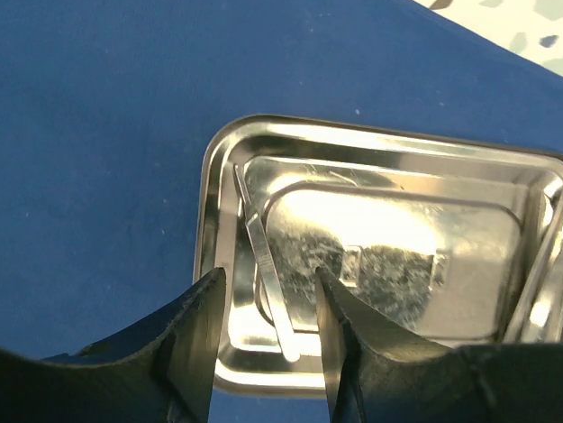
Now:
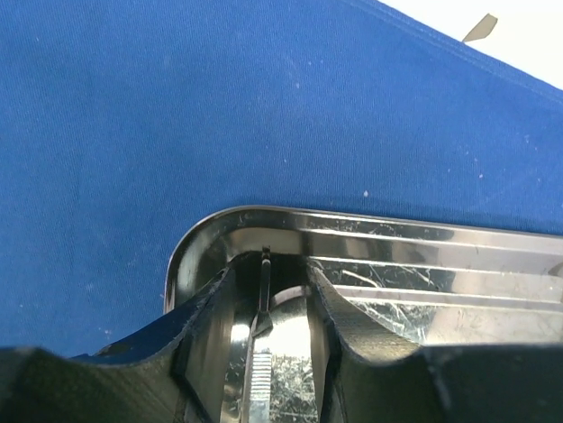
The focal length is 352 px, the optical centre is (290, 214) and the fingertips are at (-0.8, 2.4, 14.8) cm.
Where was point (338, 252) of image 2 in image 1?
[329, 156]
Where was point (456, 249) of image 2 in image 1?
[414, 157]
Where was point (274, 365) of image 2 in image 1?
[280, 244]
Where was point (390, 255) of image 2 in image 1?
[367, 160]
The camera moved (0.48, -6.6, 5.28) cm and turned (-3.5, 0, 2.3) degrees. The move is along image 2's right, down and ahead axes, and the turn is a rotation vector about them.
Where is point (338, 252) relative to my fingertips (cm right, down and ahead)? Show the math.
Same point in image 1: (329, 156)
Lens distortion: small
Corrected for the turn = (329, 156) rotated by (3.5, 0, -2.3) degrees = (327, 132)
Parallax in y = 132 - 252 = -120 px
Pixels from centre = 132 - 214 = -82 px
Depth = (focal length · move down - pixels from centre · move ahead) / parallax = (352 · (-6.6) - (-82) · 5.28) / (-120) = (-2323.2 - (-432.96)) / (-120) = -1890.24 / (-120) = 15.8 cm
Right of the camera = (x - centre x) · depth / focal length = (338 - 290) · 15.8 / 352 = 2.2 cm
Down from the camera = (y - centre y) · depth / focal length = (252 - 214) · 15.8 / 352 = 1.7 cm
From the fingertips = (right, down, depth) - fingertips = (2.2, 1.7, 15.8) - (-0.8, 2.4, 14.8) = (3.0, -0.7, 1.0) cm
Between the fingers? maybe
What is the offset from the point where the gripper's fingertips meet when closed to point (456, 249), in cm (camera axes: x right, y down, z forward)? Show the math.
Same point in image 1: (414, 157)
Lens distortion: small
Corrected for the turn = (414, 157) rotated by (3.5, 0, -2.3) degrees = (413, 130)
Parallax in y = 130 - 249 = -119 px
Pixels from centre = 130 - 214 = -84 px
Depth = (focal length · move down - pixels from centre · move ahead) / parallax = (352 · (-6.6) - (-84) · 5.28) / (-119) = (-2323.2 - (-443.52)) / (-119) = -1879.68 / (-119) = 15.8 cm
Right of the camera = (x - centre x) · depth / focal length = (456 - 290) · 15.8 / 352 = 7.5 cm
Down from the camera = (y - centre y) · depth / focal length = (249 - 214) · 15.8 / 352 = 1.6 cm
From the fingertips = (right, down, depth) - fingertips = (7.5, 1.6, 15.8) - (-0.8, 2.4, 14.8) = (8.3, -0.8, 1.0) cm
Between the fingers? no
